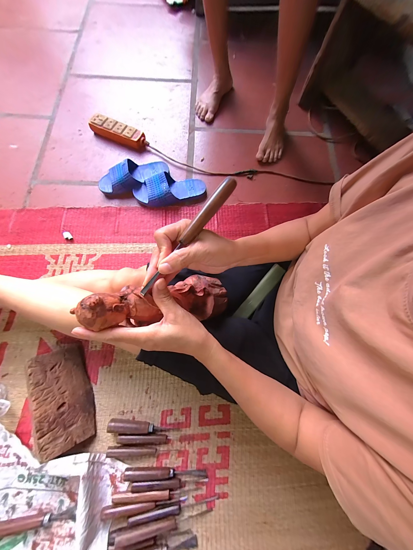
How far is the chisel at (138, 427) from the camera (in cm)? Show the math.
Endpoints: (107, 424), (179, 430)
Real size ≈ 16.9 cm
Size in pixels = √((179 - 107)² + (430 - 424)²) = 72 px
Focal length ≈ 190 px
Distance from the camera = focal length × real size / size in pixels = 190 × 16.9 / 72 = 44.6 cm
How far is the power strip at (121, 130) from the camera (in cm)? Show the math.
Endpoints: (89, 120), (147, 143)
Real size ≈ 21.7 cm
Size in pixels = √((147 - 89)² + (143 - 120)²) = 62 px
Distance from the camera = focal length × real size / size in pixels = 190 × 21.7 / 62 = 66.5 cm
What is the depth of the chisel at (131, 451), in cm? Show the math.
Endpoints: (105, 453), (157, 452)
Real size ≈ 11.6 cm
Size in pixels = √((157 - 105)² + (453 - 452)²) = 52 px
Distance from the camera = focal length × real size / size in pixels = 190 × 11.6 / 52 = 42.4 cm
